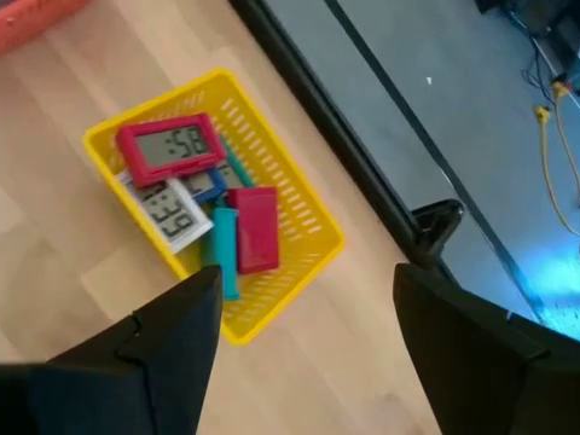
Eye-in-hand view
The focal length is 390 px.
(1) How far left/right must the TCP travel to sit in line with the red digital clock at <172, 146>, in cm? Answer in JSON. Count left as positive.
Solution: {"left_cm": 7.6}
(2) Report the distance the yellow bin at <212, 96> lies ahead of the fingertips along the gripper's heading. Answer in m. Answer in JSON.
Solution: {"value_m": 0.197}
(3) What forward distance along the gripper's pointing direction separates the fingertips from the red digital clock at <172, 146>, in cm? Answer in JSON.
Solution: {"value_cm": 15.1}
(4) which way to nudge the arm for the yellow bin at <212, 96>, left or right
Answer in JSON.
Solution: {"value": "left"}
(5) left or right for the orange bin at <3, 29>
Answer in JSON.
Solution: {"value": "left"}
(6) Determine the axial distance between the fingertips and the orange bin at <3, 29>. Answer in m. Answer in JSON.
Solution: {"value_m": 0.156}
